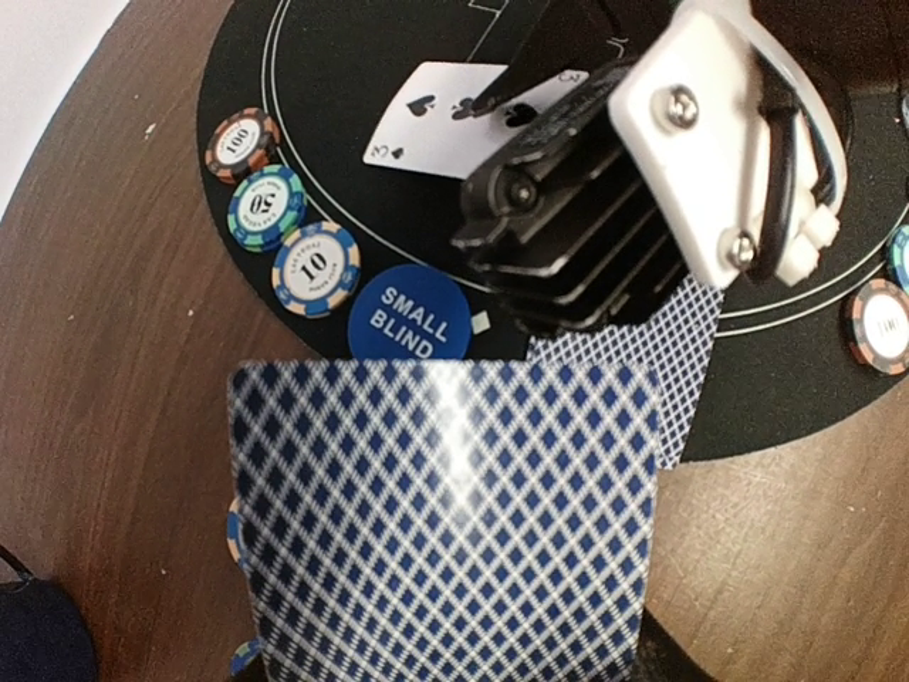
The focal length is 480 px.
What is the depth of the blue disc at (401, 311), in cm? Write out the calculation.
Real size ≈ 4.6 cm
Endpoints: (352, 311), (469, 311)
Size in the image = 469 - 352 = 117 px
Depth = focal length · real size / size in the image = 480 · 4.6 / 117 = 18.9 cm
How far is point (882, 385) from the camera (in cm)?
14.6
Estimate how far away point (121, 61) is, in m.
0.259
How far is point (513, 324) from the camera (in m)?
0.175
